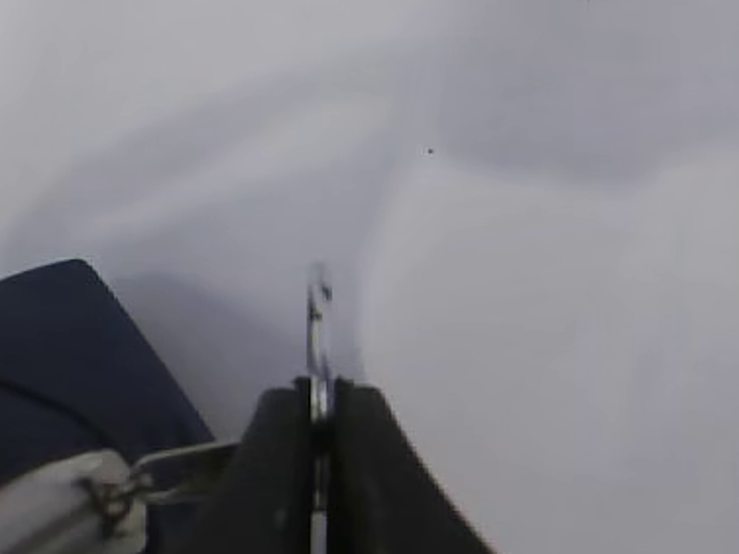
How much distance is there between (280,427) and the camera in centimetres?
10.4

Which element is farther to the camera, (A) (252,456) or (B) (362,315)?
(B) (362,315)

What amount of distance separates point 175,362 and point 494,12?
0.387 ft

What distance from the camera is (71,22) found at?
0.870ft

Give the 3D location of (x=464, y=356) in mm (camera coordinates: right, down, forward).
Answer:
(22, 19, 227)

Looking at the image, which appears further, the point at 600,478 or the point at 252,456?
the point at 600,478

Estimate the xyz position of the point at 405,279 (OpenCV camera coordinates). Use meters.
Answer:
(0.009, 0.001, 0.233)

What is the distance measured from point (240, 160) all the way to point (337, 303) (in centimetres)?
4.6

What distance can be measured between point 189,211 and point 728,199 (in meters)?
0.130

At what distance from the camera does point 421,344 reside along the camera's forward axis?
9.05 inches

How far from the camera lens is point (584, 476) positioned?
0.217m

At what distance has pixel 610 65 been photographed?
9.09 inches

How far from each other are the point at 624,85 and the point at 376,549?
0.565 feet

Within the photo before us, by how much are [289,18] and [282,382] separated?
9.5cm

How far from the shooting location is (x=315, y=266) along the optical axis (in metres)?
0.239

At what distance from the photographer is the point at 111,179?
254 mm

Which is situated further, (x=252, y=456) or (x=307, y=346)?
(x=307, y=346)

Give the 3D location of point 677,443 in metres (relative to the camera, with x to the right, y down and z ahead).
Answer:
(0.066, 0.036, 0.214)

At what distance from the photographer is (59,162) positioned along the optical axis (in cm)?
25.8

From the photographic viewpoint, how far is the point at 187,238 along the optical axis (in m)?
0.246

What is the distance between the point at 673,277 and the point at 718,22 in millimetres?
61
